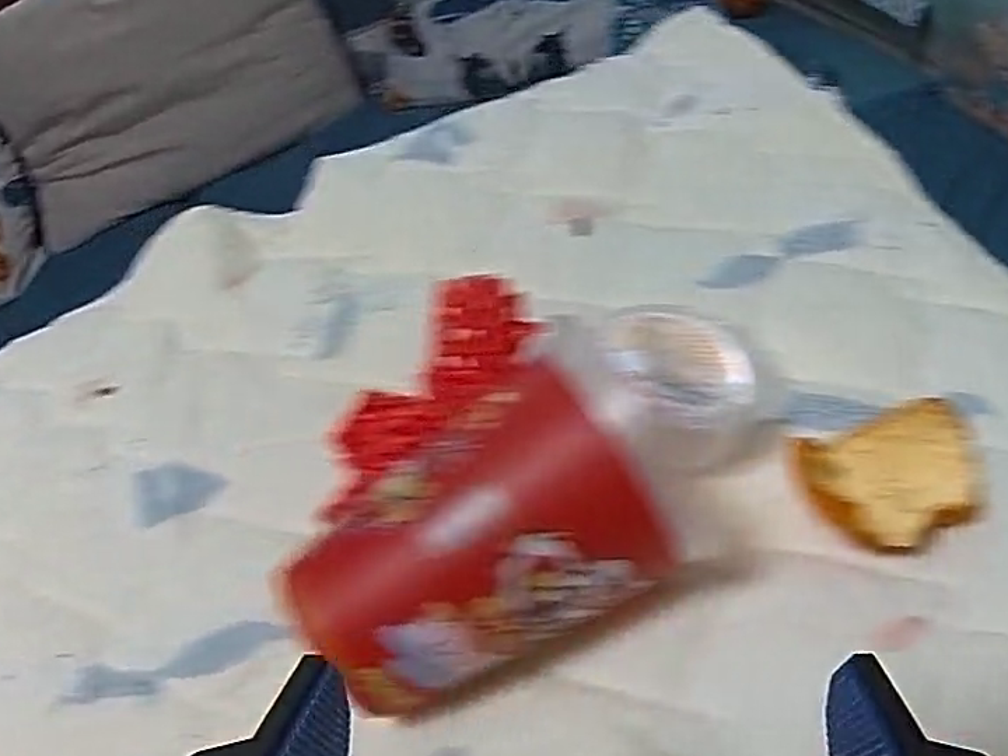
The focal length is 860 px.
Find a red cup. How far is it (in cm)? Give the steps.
Location: (525, 515)
Edges: (413, 455), (559, 636)
Apparent size = √((559 - 413)² + (636 - 455)²) = 233 px
True size ≈ 6.6 cm
Depth = focal length · true size / apparent size = 860 · 6.6 / 233 = 24.4 cm
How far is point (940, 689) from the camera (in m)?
0.239
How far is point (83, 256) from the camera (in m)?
1.243
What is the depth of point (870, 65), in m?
1.165
